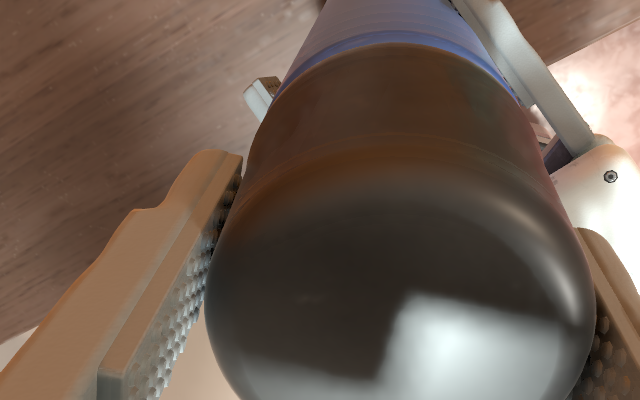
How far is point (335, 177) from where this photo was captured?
0.301ft

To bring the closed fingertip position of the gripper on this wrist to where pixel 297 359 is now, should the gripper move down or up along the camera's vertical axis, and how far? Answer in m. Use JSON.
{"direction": "down", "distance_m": 0.023}

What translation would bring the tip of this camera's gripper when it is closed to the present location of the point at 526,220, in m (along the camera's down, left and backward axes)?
(-0.001, -0.014, 0.055)

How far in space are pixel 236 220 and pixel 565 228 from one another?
52 mm

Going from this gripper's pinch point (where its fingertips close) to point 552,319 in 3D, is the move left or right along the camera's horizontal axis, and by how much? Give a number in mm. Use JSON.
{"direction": "right", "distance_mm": 20}

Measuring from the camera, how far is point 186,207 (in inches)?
4.29

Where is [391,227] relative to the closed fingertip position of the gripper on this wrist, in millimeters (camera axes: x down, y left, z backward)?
(0, 6, 54)

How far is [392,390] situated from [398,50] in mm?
74

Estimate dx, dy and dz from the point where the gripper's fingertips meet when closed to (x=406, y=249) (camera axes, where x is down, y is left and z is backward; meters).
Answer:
(0.003, 0.004, 0.052)

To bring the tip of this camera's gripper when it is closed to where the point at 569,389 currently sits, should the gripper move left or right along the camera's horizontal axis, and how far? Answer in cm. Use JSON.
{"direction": "right", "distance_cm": 2.6}

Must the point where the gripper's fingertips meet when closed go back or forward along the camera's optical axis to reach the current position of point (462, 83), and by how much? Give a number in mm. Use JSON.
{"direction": "back", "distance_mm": 19}

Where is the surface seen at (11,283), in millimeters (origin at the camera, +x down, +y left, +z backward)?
(62, 230, -451)

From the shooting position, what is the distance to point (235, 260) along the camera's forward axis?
0.099 metres

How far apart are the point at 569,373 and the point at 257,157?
0.069 meters

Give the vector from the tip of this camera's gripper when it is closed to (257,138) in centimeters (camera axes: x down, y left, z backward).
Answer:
(-2.0, 3.2, -0.3)

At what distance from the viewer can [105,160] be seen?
0.396 metres

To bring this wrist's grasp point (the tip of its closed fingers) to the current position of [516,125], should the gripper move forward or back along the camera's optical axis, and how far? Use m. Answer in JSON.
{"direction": "back", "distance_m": 0.022}

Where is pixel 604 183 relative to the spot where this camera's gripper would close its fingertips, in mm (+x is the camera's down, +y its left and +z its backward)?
(-10, -77, -55)

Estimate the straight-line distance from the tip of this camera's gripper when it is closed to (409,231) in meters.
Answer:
0.054

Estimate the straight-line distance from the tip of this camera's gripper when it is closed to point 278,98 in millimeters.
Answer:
40
